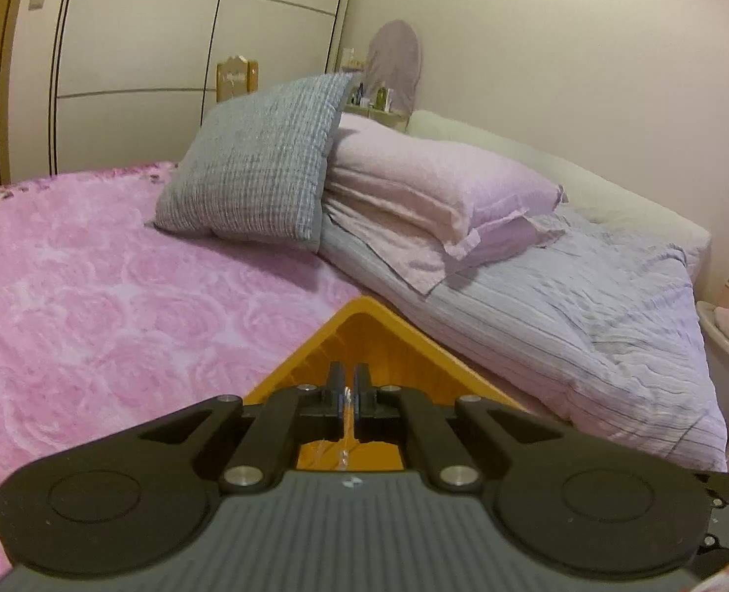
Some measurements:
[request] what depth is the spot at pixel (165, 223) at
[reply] 637 millimeters
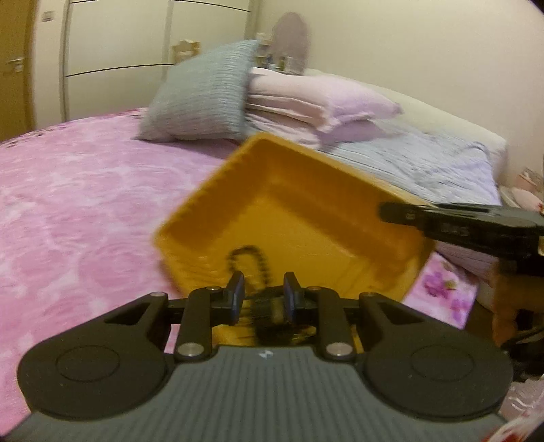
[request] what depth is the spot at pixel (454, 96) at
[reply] 1039 millimeters
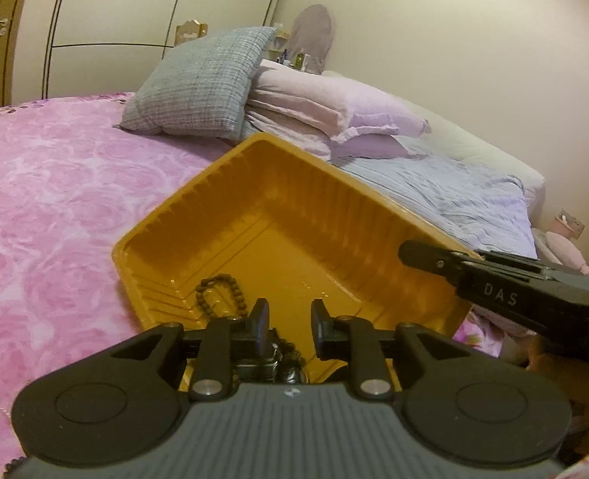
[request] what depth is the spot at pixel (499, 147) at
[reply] 1130 millimeters
